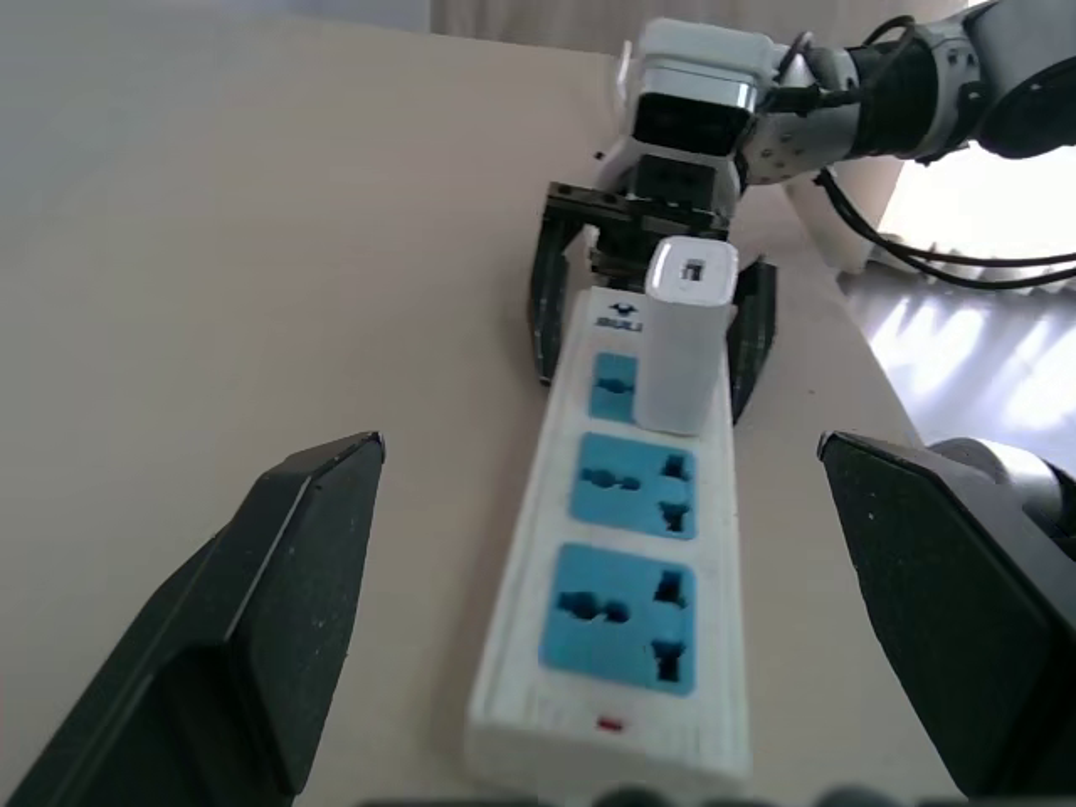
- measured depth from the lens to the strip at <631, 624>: 15 cm.
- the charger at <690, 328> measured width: 2 cm.
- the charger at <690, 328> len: 6 cm.
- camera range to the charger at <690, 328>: 17 cm.
